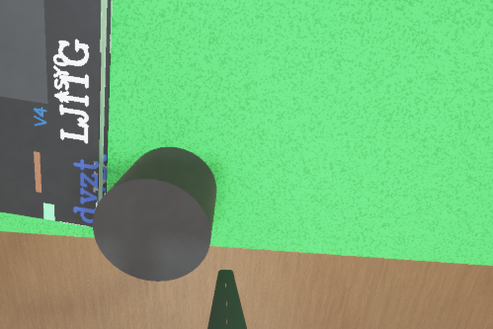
Seen from the wrist camera, the cylinder sits off the gripper axis vertically, at 4.3cm up.
Before approaching the spot at pixel (12, 120), the arm must first move 10.6cm to the left and 7.5cm up.
The straight-line distance between the gripper tips and the spot at pixel (24, 228) is 12.7cm.
The side of the gripper that the cylinder is on is the left.
